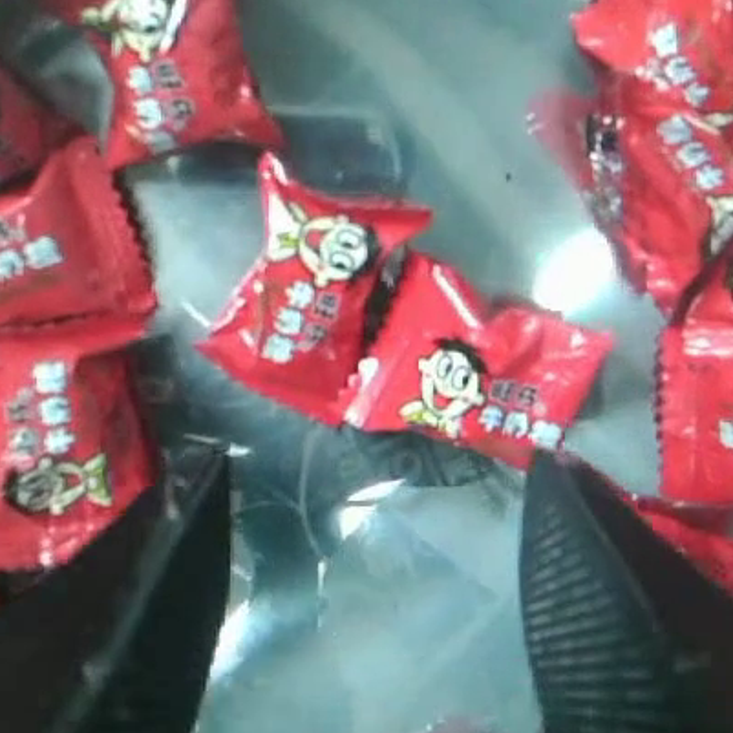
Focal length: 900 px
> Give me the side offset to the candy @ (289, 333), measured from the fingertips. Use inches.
0.6 in left
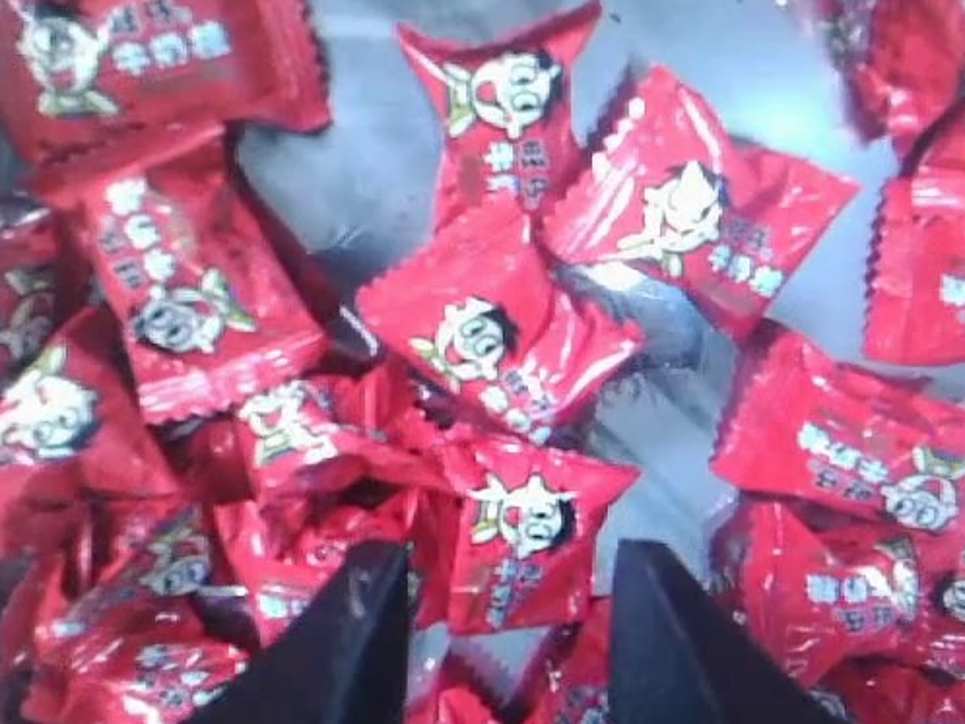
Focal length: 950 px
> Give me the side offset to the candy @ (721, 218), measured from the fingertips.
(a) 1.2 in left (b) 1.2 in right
b
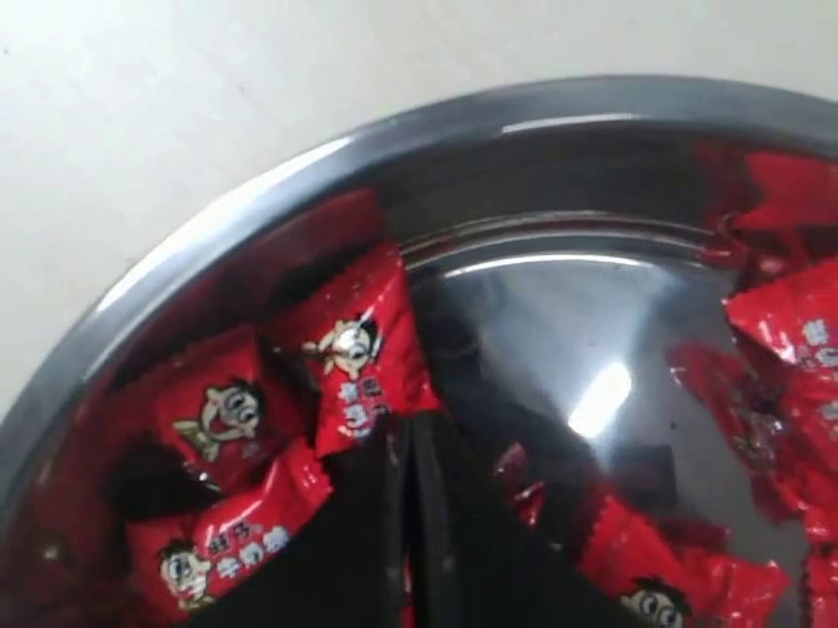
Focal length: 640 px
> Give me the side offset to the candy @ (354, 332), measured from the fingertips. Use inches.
0.4 in left
